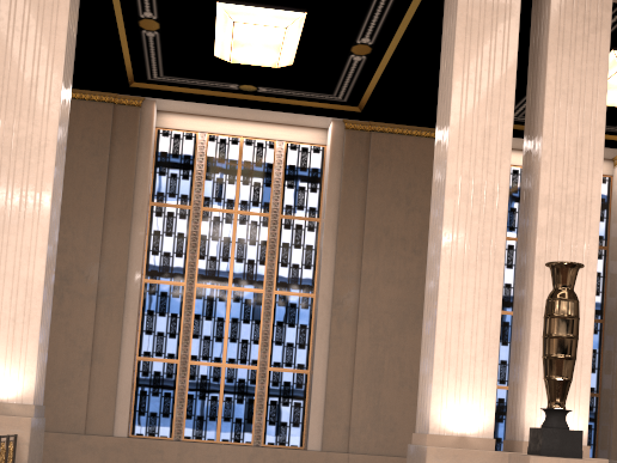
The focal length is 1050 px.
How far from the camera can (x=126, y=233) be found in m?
17.7

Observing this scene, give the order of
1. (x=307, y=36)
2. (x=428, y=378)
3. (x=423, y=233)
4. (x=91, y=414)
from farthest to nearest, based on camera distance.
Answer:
(x=423, y=233) → (x=91, y=414) → (x=307, y=36) → (x=428, y=378)

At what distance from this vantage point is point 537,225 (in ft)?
37.4

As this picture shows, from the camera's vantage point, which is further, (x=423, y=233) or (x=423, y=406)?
(x=423, y=233)

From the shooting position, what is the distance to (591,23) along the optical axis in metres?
11.9

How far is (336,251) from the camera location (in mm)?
17990

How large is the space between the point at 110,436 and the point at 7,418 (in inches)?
277

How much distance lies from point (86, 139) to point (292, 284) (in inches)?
166

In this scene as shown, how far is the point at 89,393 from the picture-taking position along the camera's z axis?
17132 mm

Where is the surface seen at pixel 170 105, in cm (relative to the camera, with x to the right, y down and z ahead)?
(-235, -211, 1839)

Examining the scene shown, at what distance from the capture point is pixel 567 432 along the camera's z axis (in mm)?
9541

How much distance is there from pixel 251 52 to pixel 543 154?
5.38 m

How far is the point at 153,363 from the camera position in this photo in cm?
1793

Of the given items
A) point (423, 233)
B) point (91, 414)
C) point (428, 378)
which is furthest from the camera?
point (423, 233)

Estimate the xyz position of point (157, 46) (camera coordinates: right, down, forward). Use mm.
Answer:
(-2226, -2701, 16045)

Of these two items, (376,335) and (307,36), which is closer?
(307,36)

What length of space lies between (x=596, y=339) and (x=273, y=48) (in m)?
8.10

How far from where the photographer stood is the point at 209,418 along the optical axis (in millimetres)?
17872

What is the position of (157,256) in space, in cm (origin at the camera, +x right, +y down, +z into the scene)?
(-260, 44, 1826)

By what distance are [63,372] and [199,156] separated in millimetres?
4423

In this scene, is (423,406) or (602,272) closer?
(423,406)

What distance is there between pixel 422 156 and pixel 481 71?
679 centimetres

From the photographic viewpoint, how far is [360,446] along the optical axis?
17.4 metres
